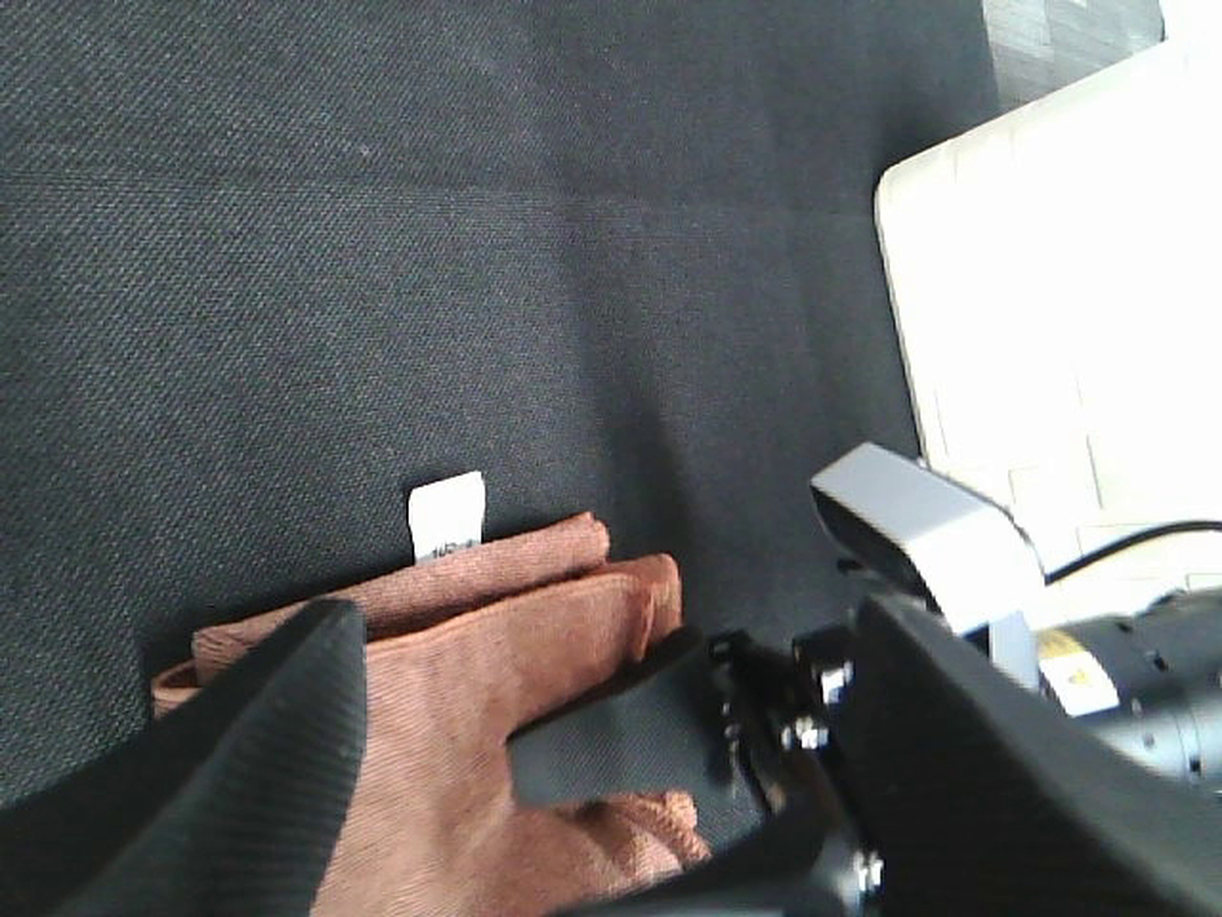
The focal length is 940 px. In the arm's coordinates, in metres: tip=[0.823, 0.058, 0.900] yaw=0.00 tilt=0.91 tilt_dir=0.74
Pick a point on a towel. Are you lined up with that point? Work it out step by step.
Towel: pixel (480, 669)
Where the gripper would land if lowered vertically: (135, 630)
Offset right in the picture ≈ 0.102 m
Offset up in the picture ≈ -0.013 m
Picture right, in the arm's axes = (cos(yaw), sin(yaw)) = (cos(0.00), sin(0.00)) = (1.000, 0.000)
Picture up, in the arm's axes = (-sin(yaw), cos(yaw)) = (0.000, 1.000)
Move = offset right × picture right + offset up × picture up = 0.102 × (1.000, 0.000) + (-0.013) × (0.000, 1.000) = (0.102, -0.013) m
Target = tip + move = (0.823, 0.058) + (0.102, -0.013) = (0.925, 0.045) m
Distance to move = √(0.102² + (-0.013)²) = 0.103 m
Lined up (within 0.02 m)? 0.103 ≥ 0.02, so no
